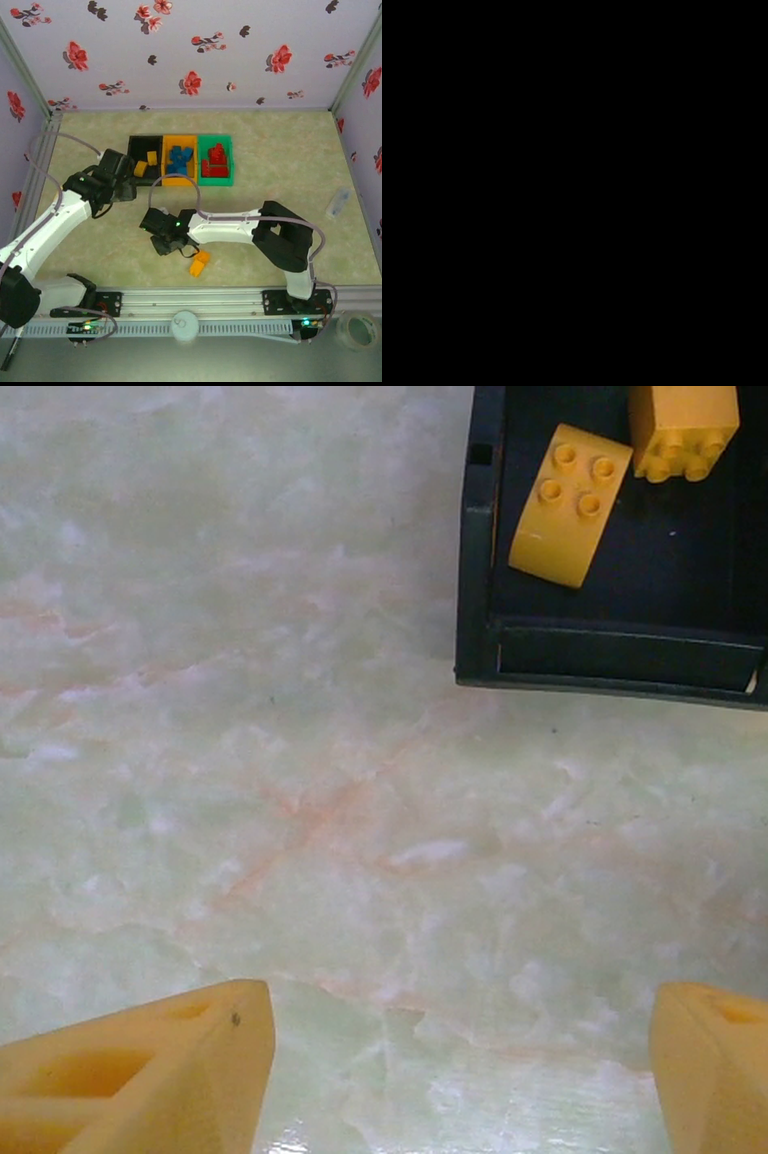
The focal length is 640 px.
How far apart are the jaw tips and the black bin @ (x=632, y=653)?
0.156 m
